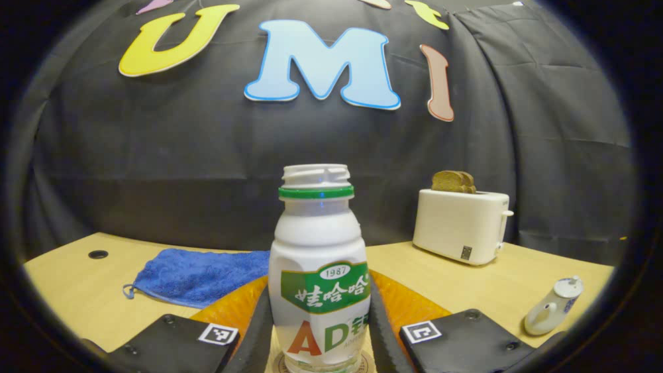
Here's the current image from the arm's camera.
1. Depth estimate for the point at <281, 76>, please. (Unit: centimeters)
40.4 cm
2. What depth would a depth sensor at the camera report for the point at <147, 124> in centimeters?
33.2 cm
3. Which is farther from the spot the photo was taken from, the point at <273, 93> or the point at <369, 159>?
the point at <369, 159>
4. How far does the camera sit from the point at <330, 120> in centimeters?
44.0 cm
5. I'm wondering how far the point at <448, 242> is from the point at <147, 124>. (Unit: centimeters)
75.8 cm
6. Are the camera and the point at <287, 161> separated by more than 100 cm?
no
7. Guess how far the point at <448, 242> is from the lens. (Unit: centimeters)
41.1 cm
